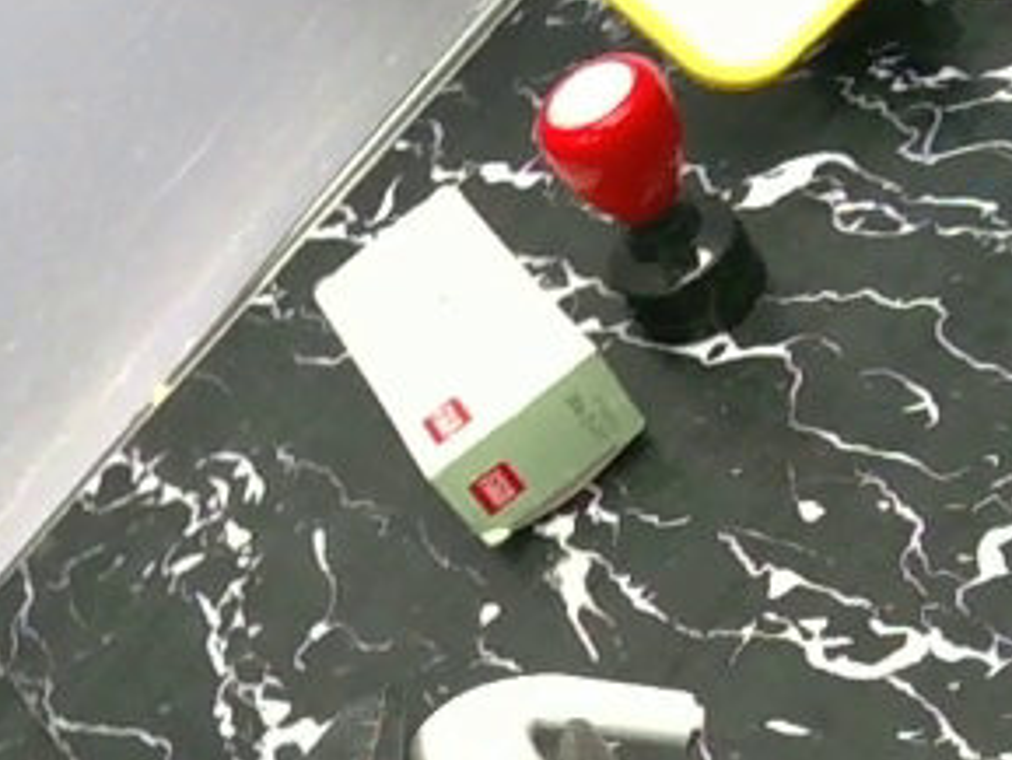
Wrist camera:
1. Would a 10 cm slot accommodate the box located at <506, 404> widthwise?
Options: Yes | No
Yes
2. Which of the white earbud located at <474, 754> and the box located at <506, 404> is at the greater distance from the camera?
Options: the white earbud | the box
the box
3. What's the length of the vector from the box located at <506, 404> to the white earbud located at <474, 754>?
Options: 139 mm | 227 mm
227 mm
